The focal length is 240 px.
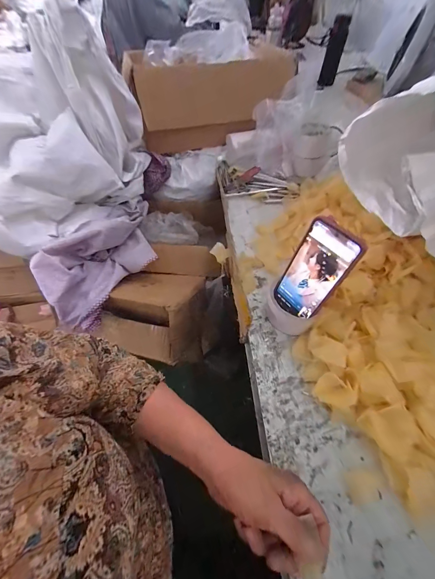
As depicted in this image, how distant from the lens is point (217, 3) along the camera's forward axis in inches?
68.60

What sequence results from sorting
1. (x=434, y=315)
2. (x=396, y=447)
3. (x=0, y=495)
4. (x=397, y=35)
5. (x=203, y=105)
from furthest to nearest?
(x=397, y=35), (x=203, y=105), (x=434, y=315), (x=396, y=447), (x=0, y=495)

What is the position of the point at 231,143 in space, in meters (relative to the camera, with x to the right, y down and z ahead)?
(0.042, -0.431, 0.707)

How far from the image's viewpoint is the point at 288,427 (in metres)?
0.32

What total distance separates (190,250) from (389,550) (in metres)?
0.65

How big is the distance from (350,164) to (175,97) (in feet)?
1.50

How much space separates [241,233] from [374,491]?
45.2 cm

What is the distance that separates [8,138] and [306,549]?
86.5cm

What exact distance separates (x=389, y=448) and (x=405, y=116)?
49.0 centimetres

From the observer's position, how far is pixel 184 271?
2.340 ft

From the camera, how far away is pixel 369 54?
1551 millimetres

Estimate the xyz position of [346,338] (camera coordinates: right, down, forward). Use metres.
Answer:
(0.191, 0.072, 0.356)

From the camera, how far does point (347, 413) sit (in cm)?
31.6

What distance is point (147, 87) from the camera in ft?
1.86

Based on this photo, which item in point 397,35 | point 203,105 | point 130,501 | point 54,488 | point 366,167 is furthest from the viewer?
point 397,35

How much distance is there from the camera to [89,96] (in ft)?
1.70

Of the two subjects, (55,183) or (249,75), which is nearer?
(55,183)

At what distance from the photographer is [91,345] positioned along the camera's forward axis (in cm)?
29.2

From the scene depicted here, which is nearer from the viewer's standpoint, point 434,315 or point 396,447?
point 396,447

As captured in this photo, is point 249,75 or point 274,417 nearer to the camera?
point 274,417

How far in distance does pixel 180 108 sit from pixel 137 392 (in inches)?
27.42

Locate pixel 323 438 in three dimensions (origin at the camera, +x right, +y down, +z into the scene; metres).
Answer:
(0.137, 0.193, 0.310)

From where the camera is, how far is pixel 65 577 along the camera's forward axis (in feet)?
0.53
